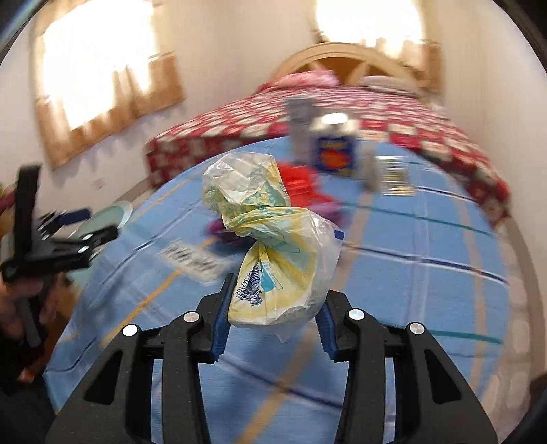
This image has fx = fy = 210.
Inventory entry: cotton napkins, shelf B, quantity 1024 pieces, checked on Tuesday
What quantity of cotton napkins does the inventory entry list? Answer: 1024 pieces
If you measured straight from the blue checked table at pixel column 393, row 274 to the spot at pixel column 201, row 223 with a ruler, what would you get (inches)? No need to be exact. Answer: 10 inches
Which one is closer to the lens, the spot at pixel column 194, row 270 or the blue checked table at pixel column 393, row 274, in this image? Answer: the blue checked table at pixel column 393, row 274
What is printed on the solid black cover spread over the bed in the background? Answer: The bed cover is not solid black; it is red with a pale pattern.
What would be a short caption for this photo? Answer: Gripper holding a crumpled item over a table
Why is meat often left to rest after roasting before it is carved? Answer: Resting helps the meat keep its juices when it is cut.
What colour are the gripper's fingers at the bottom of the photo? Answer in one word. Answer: Black
